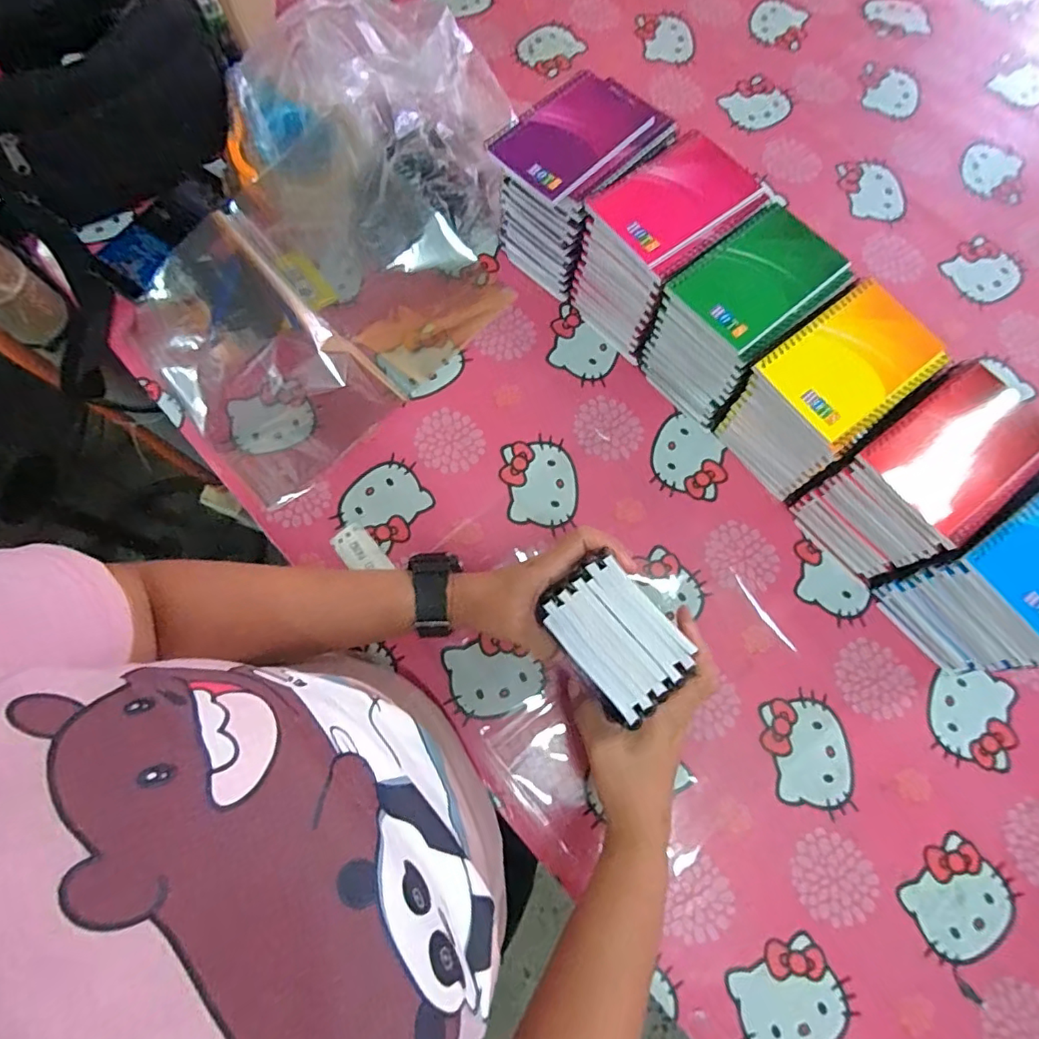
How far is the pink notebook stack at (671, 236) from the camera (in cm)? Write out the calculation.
Edges: (722, 149), (582, 319)
Real size ≈ 20.6 cm
Size in pixels = √((722 − 582)² + (319 − 149)²) = 220 px
Focal length ≈ 530 px
Depth = focal length × real size ÷ size in pixels = 530 × 20.6 ÷ 220 = 49.6 cm
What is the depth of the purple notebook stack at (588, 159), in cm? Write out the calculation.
Edges: (629, 90), (512, 264)
Real size ≈ 20.2 cm
Size in pixels = √((629 − 512)² + (264 − 90)²) = 210 px
Depth = focal length × real size ÷ size in pixels = 530 × 20.2 ÷ 210 = 51.0 cm
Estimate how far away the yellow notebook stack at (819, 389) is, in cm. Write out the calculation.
Edges: (740, 461), (911, 314)
Real size ≈ 19.5 cm
Size in pixels = √((911 − 740)² + (461 − 314)²) = 225 px
Depth = focal length × real size ÷ size in pixels = 530 × 19.5 ÷ 225 = 45.9 cm
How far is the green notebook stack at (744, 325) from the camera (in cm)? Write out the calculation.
Edges: (809, 229), (657, 388)
Real size ≈ 20.0 cm
Size in pixels = √((809 − 657)² + (388 − 229)²) = 220 px
Depth = focal length × real size ÷ size in pixels = 530 × 20.0 ÷ 220 = 48.2 cm
